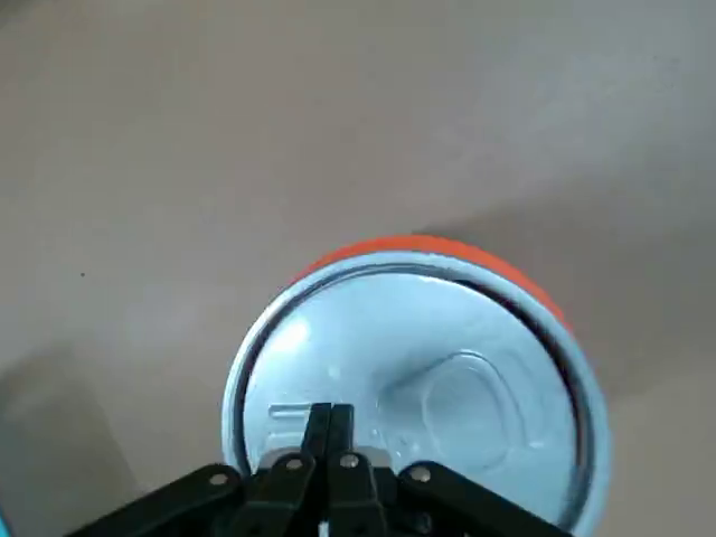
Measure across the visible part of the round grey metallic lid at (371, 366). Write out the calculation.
Actual size ≈ 13.1 cm
Edges: (245, 343), (592, 409)
Size in the image = sqrt((592 - 245)^2 + (409 - 343)^2) = 353 px
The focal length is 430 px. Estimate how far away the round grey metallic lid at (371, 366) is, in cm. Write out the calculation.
Depth = focal length * actual size / size in the image = 430 * 13.1 / 353 = 16.0 cm
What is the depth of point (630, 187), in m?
0.348
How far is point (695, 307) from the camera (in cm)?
34.4
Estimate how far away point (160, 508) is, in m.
0.092
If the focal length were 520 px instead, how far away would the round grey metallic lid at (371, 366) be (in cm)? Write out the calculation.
Depth = focal length * actual size / size in the image = 520 * 13.1 / 353 = 19.3 cm
